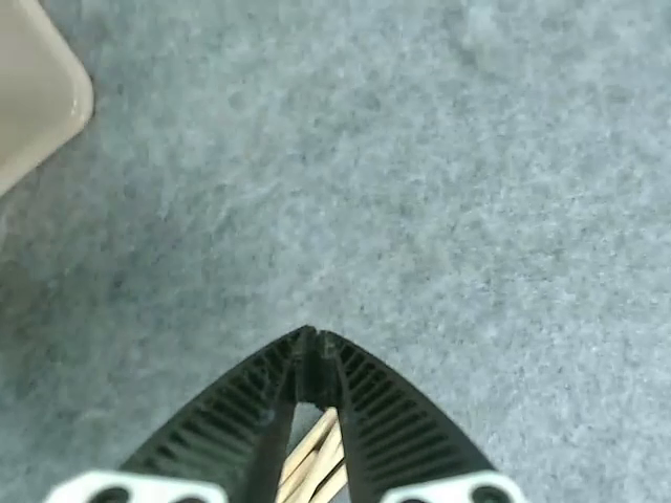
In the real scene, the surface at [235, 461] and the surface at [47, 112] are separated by 16.5 centimetres, point to point.
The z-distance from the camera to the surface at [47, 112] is 18.1 centimetres.
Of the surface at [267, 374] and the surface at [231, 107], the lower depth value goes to the surface at [267, 374].
